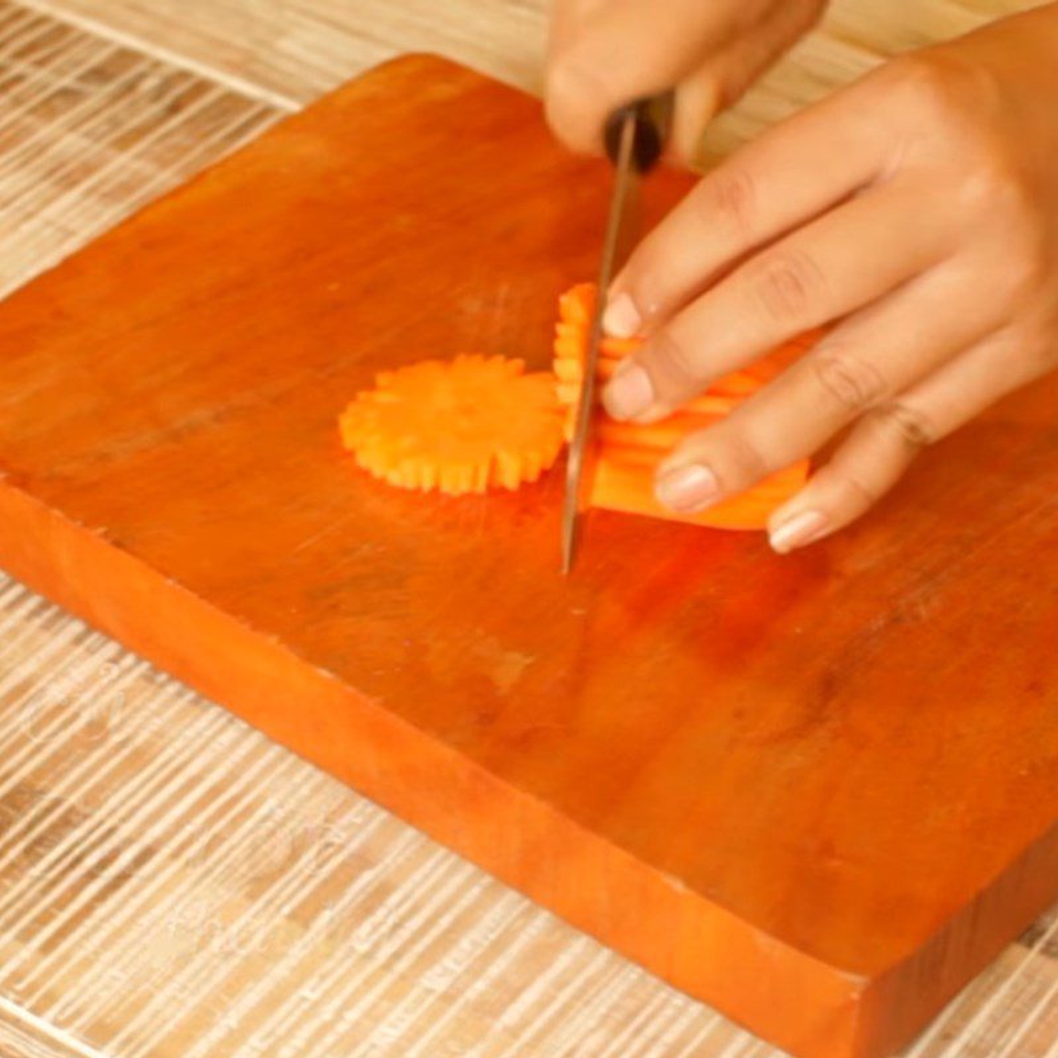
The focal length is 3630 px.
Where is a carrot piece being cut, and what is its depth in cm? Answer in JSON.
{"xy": [660, 437], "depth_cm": 90.9}
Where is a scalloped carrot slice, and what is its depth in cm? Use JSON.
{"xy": [455, 426], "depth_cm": 92.7}
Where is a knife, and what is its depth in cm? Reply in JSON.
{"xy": [618, 240], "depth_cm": 96.2}
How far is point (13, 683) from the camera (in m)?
0.920
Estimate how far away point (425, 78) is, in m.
1.068
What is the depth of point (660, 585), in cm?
89.9
